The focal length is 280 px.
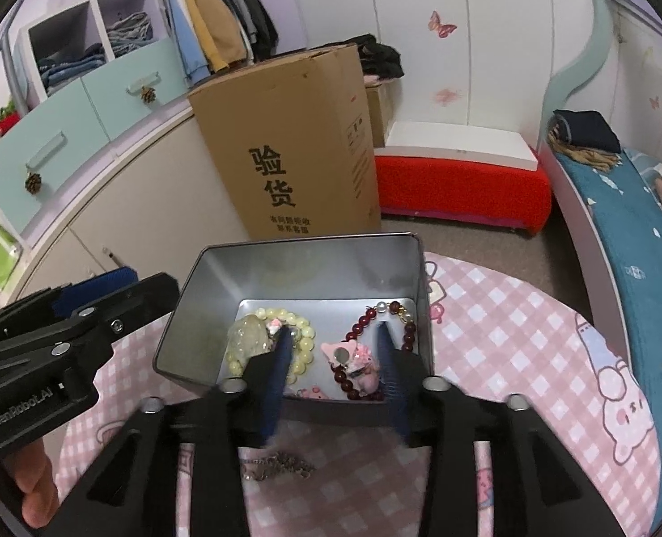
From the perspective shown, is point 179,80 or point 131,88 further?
point 179,80

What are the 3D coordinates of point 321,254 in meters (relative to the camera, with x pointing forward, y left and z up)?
(0.168, 0.006, 0.008)

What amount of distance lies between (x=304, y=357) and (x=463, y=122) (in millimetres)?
1368

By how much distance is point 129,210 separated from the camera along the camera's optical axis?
580 millimetres

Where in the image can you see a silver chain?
(278, 464)

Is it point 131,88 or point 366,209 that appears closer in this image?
point 131,88

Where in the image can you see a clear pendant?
(247, 339)

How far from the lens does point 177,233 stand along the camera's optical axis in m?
0.760

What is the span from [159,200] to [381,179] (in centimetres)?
84.8

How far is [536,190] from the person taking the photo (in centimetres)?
86.1

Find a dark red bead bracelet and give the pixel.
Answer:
[359,328]

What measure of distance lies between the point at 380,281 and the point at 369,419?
0.090m

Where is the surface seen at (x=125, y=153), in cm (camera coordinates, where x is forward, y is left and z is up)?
(58.1, 59.4, 33.0)

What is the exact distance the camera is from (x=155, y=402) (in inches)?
2.46

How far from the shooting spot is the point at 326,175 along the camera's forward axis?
2.445 feet

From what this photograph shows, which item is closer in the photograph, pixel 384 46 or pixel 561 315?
pixel 561 315

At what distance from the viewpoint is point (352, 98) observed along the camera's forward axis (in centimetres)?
68.2

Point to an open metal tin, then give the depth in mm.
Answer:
(310,241), 161 mm

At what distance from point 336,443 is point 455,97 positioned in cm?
138.2

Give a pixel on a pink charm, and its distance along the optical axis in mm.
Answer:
(359, 359), 168 mm

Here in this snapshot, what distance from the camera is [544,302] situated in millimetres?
170

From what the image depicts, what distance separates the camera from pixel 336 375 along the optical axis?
17.0 cm

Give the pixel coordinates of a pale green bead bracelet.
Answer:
(307, 332)
